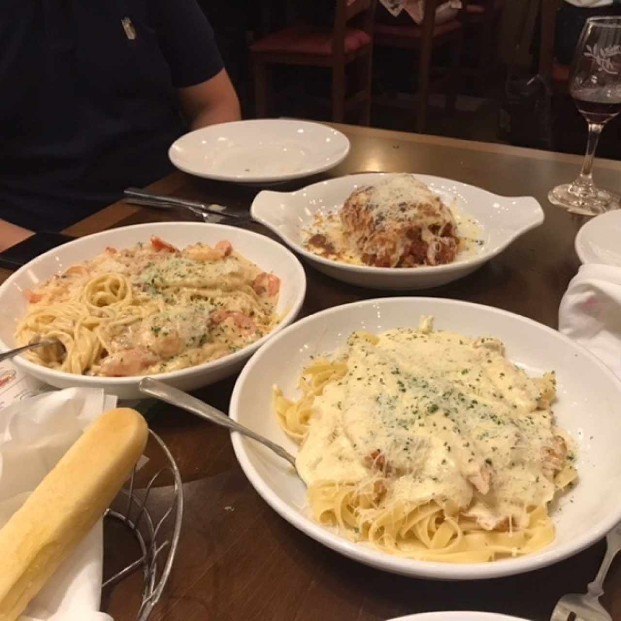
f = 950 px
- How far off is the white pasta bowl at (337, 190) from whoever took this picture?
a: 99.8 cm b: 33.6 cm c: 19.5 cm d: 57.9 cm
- a: 99.8 cm
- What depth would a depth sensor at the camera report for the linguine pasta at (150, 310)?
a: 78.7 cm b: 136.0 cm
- a: 78.7 cm
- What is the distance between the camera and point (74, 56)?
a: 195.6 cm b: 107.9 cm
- b: 107.9 cm
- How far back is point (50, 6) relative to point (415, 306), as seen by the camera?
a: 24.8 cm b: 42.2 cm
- a: 24.8 cm
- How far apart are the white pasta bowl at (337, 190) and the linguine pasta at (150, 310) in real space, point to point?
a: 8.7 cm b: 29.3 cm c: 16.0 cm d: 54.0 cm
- b: 29.3 cm
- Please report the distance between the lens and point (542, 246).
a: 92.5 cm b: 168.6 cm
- a: 92.5 cm
